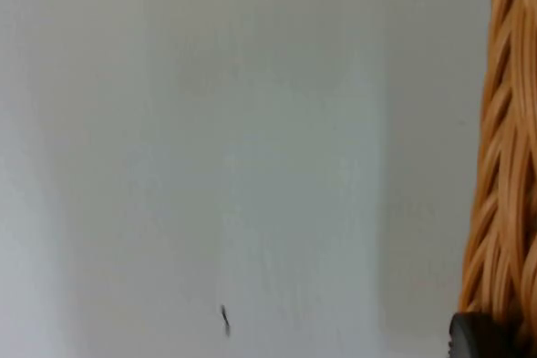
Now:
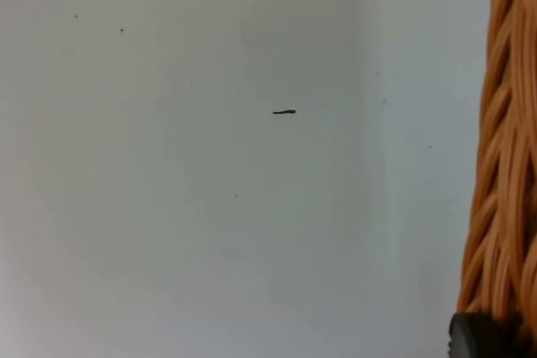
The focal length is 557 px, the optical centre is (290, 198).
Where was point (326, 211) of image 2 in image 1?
out of view
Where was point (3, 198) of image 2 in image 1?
out of view
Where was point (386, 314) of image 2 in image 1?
out of view
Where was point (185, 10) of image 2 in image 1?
[261, 331]
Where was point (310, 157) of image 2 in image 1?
out of view
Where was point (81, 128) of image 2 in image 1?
out of view
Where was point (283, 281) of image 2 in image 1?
out of view
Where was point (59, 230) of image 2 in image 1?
out of view
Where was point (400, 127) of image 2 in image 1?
out of view
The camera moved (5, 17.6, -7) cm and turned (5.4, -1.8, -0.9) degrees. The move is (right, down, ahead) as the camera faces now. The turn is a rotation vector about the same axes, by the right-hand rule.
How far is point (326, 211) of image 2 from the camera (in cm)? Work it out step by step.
In image 1: out of view, so can't triangulate
Depth by eye ≈ 35.2 cm
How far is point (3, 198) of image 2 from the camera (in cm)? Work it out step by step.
In image 1: out of view, so can't triangulate
Depth by eye ≈ 28.3 cm
